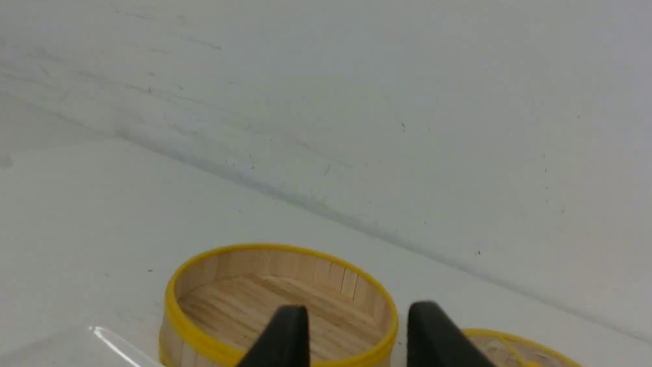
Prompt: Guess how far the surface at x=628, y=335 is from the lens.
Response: around 29.1 in

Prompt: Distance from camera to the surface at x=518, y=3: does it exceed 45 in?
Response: no

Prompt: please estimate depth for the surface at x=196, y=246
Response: around 30.7 in

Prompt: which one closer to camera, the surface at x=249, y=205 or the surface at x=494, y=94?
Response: the surface at x=494, y=94

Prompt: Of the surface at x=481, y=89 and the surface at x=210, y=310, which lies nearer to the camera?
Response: the surface at x=210, y=310

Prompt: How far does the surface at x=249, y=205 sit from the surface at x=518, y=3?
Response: around 19.4 in

